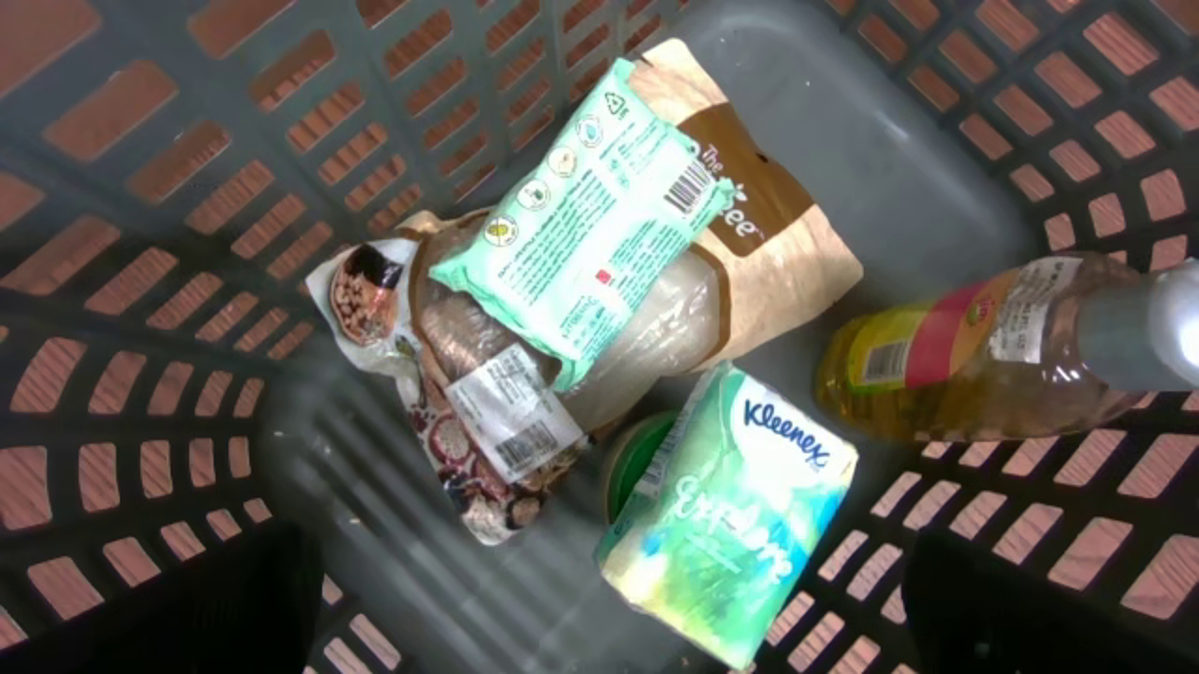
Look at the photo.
Suppose a radar at the camera lens pinged once. Would the echo off the oil bottle at (1021, 358) arrive after the echo off the white barcode label at (518, 422)? Format: JSON
=> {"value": "no"}
If the image were spun half a turn in its own plane, would the white barcode label at (518, 422) lie to the left or right of the oil bottle at (1021, 358)? Format: JSON
=> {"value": "right"}
If this photo were converted to a disparity image with closer points shown lighter, which would be darker, the white barcode label at (518, 422) or the oil bottle at (1021, 358)? Format: JSON
=> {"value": "the white barcode label"}
If you cropped rows off the top of the photo one at a time, which of the green wipes pack at (602, 216) or the oil bottle at (1021, 358) would disappear first? Format: JSON
=> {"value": "the green wipes pack"}
To increase the gap between the white barcode label at (518, 422) and the oil bottle at (1021, 358) by moving only the white barcode label at (518, 422), do I sweep it left or right in the image? Format: JSON
=> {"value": "left"}
